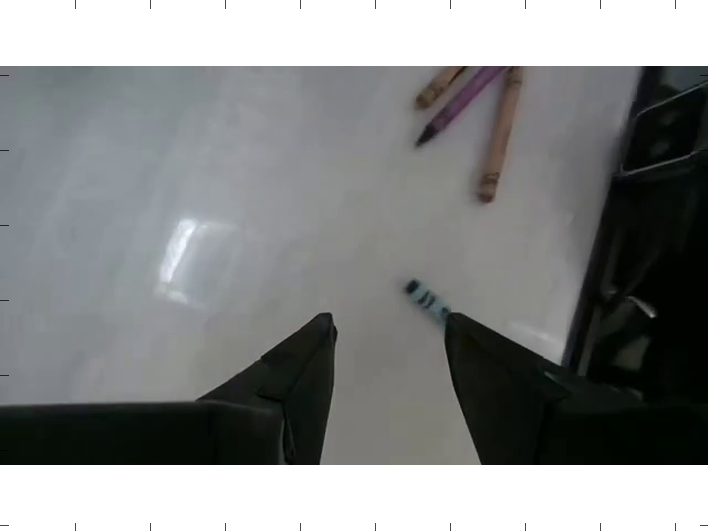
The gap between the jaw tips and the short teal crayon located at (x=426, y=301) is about 8 centimetres.
